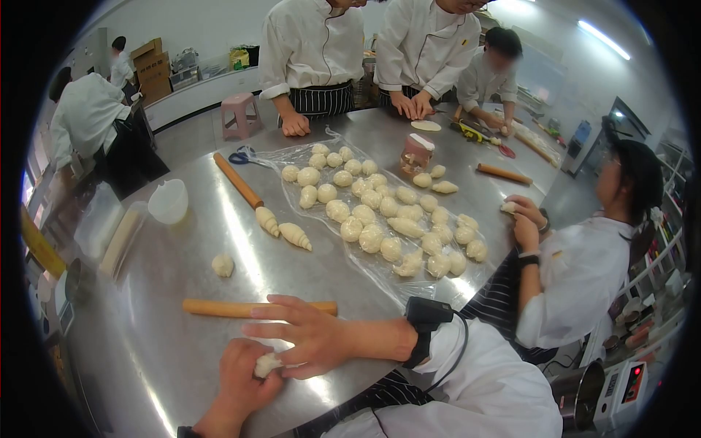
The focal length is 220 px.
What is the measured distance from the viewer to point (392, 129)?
0.934 metres

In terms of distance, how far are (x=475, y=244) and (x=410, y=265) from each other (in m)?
0.183

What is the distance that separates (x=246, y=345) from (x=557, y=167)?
1572mm

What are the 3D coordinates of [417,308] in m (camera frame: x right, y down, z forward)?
(0.081, 0.121, 0.289)

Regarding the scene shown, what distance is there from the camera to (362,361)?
0.320 metres

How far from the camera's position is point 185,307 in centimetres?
30.0

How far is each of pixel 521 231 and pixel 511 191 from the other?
222 millimetres

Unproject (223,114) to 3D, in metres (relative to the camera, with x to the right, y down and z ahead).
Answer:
(-1.291, -1.023, 1.659)

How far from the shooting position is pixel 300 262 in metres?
0.427

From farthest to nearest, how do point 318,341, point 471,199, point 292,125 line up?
point 292,125
point 471,199
point 318,341

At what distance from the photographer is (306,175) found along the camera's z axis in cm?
54.0

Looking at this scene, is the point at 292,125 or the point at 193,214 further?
the point at 292,125

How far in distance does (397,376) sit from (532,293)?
1.289ft

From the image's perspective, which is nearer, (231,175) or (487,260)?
(487,260)

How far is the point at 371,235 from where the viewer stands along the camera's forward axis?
1.470ft

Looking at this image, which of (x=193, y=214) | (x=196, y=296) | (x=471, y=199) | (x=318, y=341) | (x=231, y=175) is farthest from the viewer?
(x=471, y=199)

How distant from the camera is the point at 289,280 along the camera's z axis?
1.319 feet

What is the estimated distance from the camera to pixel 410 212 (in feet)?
1.663

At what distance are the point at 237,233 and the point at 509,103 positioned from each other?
4.804ft

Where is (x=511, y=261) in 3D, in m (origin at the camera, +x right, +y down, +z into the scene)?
(0.407, 0.104, 0.493)

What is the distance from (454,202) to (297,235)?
428mm

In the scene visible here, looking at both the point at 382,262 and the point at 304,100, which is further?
the point at 304,100

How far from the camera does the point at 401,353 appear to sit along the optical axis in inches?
11.14
